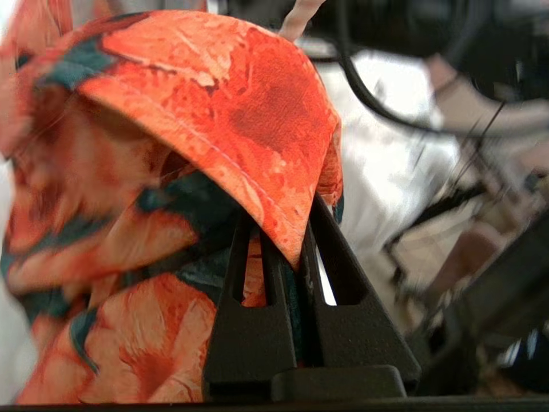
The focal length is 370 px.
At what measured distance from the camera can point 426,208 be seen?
143.8 cm

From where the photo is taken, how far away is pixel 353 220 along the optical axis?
1160mm

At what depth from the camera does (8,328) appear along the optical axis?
13.44 inches

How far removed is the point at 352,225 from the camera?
1.170 m

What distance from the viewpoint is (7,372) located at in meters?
0.324

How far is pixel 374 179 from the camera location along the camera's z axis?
1.137 metres

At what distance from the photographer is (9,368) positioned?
326 millimetres
